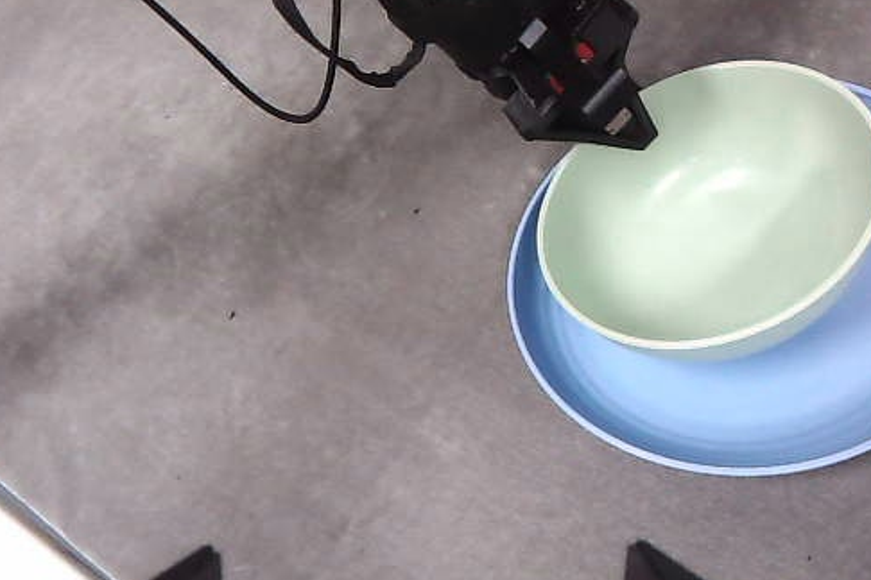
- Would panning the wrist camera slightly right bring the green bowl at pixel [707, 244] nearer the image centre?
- Yes
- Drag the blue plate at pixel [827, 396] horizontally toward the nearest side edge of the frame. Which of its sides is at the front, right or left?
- Right
